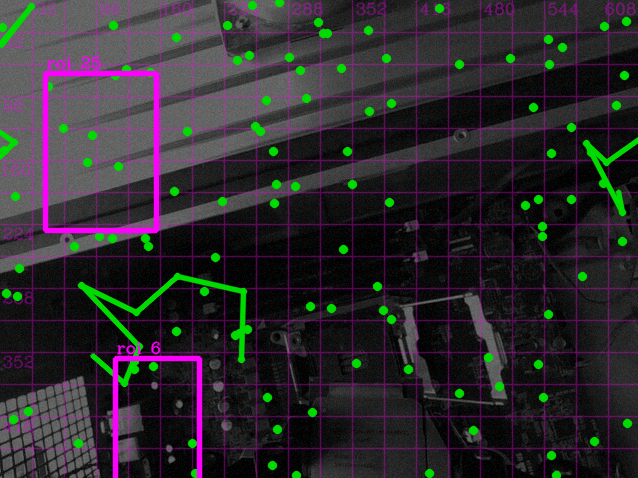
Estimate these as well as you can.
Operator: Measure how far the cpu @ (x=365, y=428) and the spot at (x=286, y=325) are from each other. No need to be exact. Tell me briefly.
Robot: 130 mm or so.
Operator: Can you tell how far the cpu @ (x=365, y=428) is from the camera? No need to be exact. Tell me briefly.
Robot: Somewhere near 148 mm.
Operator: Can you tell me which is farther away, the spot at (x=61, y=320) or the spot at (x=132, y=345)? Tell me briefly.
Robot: The spot at (x=132, y=345), by depth.
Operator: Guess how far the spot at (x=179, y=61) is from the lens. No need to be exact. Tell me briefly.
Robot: About 326 mm.
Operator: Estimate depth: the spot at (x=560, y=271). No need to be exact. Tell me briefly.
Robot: It's 244 mm away.
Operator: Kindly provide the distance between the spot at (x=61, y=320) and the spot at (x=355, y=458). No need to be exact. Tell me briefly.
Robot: Best guess: 164 mm.
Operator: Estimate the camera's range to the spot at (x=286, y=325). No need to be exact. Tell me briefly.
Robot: Looks like 271 mm.
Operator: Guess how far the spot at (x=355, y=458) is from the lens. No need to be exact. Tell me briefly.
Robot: 147 mm.
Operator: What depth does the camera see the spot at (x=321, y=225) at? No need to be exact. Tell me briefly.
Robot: 262 mm.
